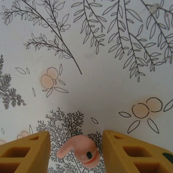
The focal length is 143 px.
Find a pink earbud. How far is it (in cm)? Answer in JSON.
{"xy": [81, 153], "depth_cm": 8.8}
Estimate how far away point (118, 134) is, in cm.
8.4
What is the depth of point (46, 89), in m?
0.100
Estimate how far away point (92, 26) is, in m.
0.079
